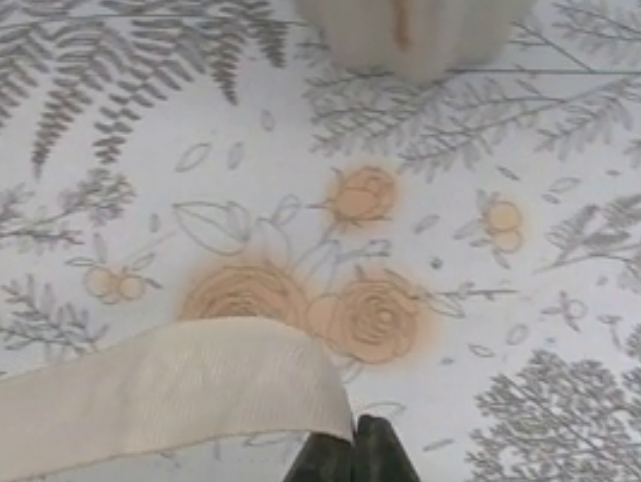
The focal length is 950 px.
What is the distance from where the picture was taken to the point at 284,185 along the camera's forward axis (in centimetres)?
30.2

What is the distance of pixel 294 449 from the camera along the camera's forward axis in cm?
28.8

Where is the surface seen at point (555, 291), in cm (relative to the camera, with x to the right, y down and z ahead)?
(7.4, 1.6, 29.2)

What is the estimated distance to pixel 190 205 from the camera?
30.3 cm

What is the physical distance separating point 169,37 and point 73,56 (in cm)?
3.2

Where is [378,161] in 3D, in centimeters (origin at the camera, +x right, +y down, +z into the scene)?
(1.9, -2.5, 30.2)

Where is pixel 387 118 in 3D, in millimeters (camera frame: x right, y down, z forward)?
(22, -39, 304)

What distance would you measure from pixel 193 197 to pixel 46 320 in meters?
0.06

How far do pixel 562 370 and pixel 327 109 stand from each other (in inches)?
4.37

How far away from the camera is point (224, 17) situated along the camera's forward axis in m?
0.31

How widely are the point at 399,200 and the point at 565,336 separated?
6.7 centimetres

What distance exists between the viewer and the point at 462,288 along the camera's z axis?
0.29 m

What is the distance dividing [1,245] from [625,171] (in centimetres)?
19.9

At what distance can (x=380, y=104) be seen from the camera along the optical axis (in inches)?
12.02

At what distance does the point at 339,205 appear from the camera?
0.30m

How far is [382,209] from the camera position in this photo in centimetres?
29.9

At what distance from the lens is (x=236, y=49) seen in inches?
12.26

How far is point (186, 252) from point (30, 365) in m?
0.06
